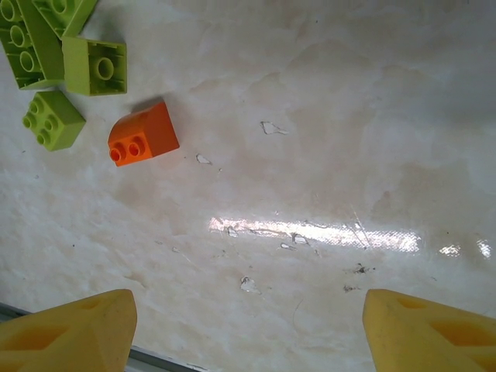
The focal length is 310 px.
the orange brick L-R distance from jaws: left 6.2 cm
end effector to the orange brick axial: 10.7 cm
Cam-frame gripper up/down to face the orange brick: up
